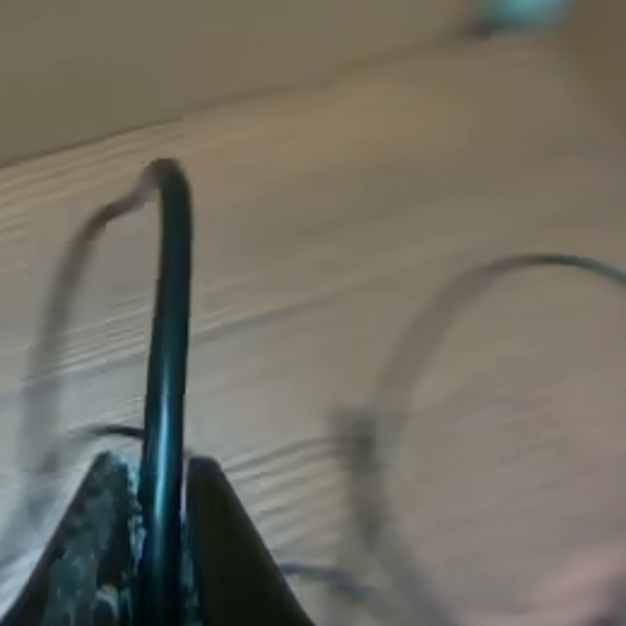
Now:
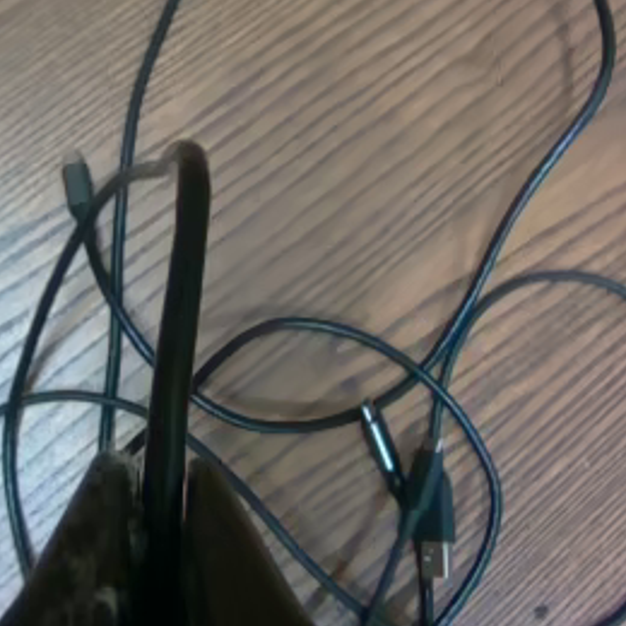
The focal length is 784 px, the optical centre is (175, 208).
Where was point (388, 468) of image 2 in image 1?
out of view
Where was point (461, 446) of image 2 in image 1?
out of view
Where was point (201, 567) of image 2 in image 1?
on the gripper
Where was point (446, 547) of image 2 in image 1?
out of view
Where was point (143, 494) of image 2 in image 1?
on the gripper
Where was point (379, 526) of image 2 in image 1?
out of view
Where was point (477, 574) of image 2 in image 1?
out of view
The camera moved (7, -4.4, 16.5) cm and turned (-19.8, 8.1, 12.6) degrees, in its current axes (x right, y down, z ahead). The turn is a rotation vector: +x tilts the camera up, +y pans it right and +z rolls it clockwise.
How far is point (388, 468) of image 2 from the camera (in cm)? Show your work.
In image 1: out of view, so can't triangulate
Depth ≈ 32.0 cm
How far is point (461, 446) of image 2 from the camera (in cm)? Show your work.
In image 1: out of view, so can't triangulate
Depth ≈ 32.7 cm
